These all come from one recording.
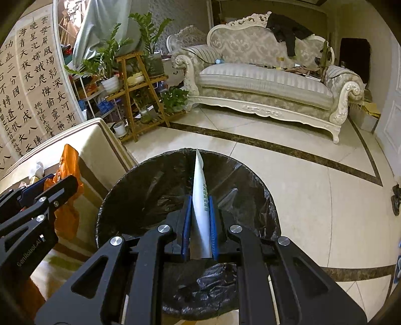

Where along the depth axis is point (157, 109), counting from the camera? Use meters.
1.420 m
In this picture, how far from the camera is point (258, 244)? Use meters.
0.064 m
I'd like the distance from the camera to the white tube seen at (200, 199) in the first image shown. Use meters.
0.114 m
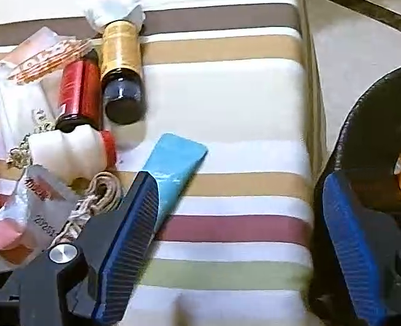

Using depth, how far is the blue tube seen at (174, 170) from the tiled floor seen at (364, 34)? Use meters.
1.200 m
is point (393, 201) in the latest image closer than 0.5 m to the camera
Yes
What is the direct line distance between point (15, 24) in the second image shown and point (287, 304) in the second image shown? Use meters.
0.303 m
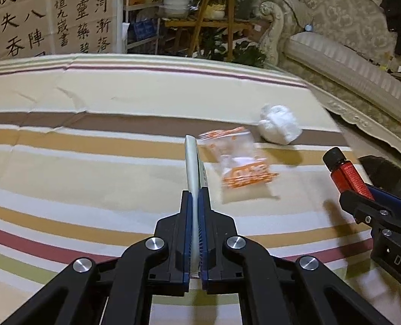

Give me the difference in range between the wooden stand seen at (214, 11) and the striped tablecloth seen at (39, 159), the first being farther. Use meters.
0.872 m
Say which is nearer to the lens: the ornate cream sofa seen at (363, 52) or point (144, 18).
Point (144, 18)
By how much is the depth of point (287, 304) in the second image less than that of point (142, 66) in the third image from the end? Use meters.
0.862 m
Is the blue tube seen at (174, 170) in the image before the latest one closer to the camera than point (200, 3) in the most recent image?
Yes
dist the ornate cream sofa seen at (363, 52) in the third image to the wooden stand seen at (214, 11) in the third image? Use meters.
1.393 m
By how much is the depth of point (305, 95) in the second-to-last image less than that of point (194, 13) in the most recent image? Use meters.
0.883 m
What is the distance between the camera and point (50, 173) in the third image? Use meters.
0.181 m
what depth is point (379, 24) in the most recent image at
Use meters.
1.277 m
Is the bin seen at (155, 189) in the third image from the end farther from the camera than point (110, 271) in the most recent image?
Yes
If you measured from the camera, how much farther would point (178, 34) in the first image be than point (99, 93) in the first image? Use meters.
1.218 m
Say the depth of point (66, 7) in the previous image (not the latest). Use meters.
0.290 m
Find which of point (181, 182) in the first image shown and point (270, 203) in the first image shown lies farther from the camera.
Point (181, 182) in the first image shown
